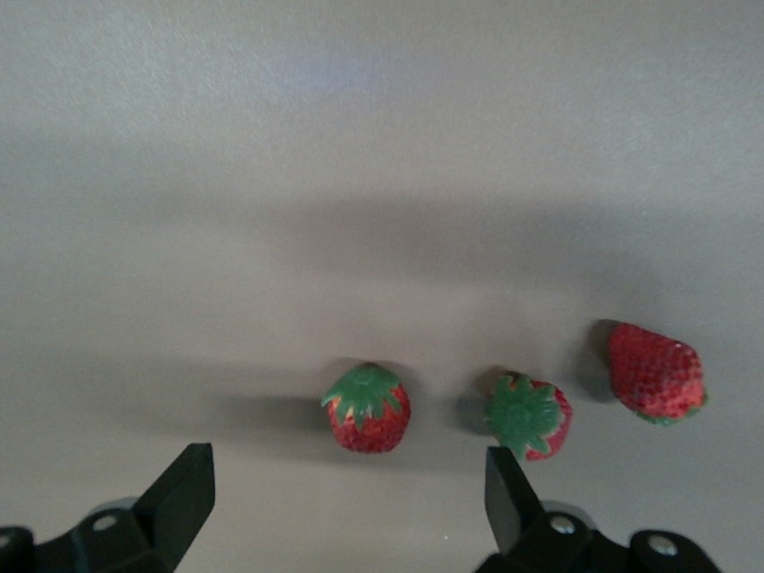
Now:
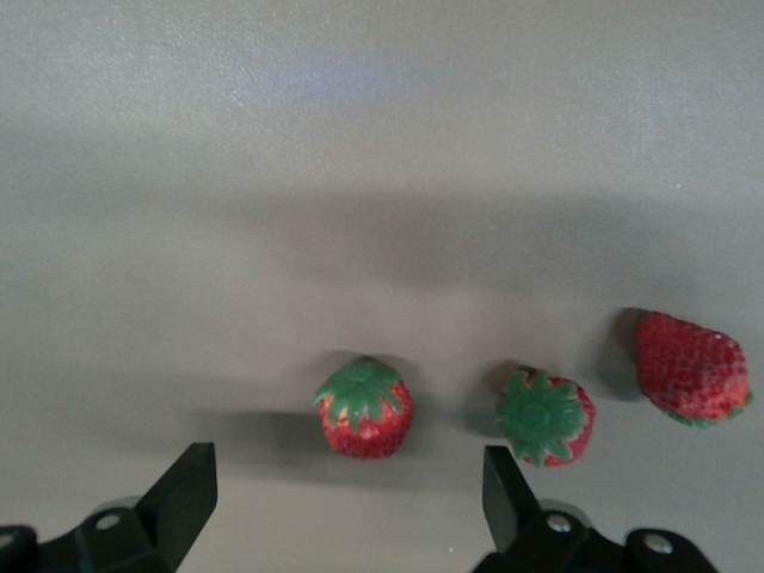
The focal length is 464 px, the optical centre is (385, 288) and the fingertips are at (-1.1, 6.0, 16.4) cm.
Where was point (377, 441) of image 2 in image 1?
[379, 437]
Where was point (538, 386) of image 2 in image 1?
[521, 389]
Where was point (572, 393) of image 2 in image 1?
[550, 395]
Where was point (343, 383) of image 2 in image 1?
[349, 386]
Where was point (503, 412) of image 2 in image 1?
[490, 412]
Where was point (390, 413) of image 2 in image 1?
[391, 413]
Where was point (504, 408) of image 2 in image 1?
[491, 409]
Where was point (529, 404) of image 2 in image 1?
[513, 405]
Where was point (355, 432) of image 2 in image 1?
[359, 429]
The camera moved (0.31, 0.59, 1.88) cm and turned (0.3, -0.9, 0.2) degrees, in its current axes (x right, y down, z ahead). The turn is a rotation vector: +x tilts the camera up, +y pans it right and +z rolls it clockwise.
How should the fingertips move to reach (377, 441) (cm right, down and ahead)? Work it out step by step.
Same point in image 1: (379, 437)
Lens distortion: small
Without the rotation = (379, 437) rotated by (-0.3, 0.9, -0.2) degrees = (387, 440)
Parallax in x = 387 - 377 = 10 px
Pixels from centre = 387 - 385 = 2 px
Depth = (focal length * move right - pixels from centre * move ahead) / parallax = (464 * 0.31 - 2 * 1.88) / 10 = (143.84 - 3.76) / 10 = 140.08 / 10 = 14.0 cm
Right of the camera = (x - centre x) * depth / focal length = (377 - 385) * 14.0 / 464 = -0.2 cm
Down from the camera = (y - centre y) * depth / focal length = (441 - 288) * 14.0 / 464 = 4.6 cm
From the fingertips = (right, down, depth) - fingertips = (-0.2, 4.6, 14.0) - (-1.1, 6.0, 16.4) = (0.9, -1.4, -2.4) cm
Between the fingers? maybe
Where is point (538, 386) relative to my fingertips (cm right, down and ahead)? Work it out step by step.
Same point in image 1: (521, 389)
Lens distortion: small
Without the rotation = (521, 389) rotated by (-0.3, 0.9, -0.2) degrees = (529, 392)
Parallax in x = 529 - 538 = -9 px, too small to triangulate
Depth ≈ 15.0 cm
Right of the camera = (x - centre x) * depth / focal length = (538 - 385) * 15.0 / 464 = 4.9 cm
Down from the camera = (y - centre y) * depth / focal length = (386 - 288) * 15.0 / 464 = 3.2 cm
From the fingertips = (right, down, depth) - fingertips = (4.9, 3.2, 15.0) - (-1.1, 6.0, 16.4) = (6.0, -2.8, -1.4) cm
Between the fingers? no
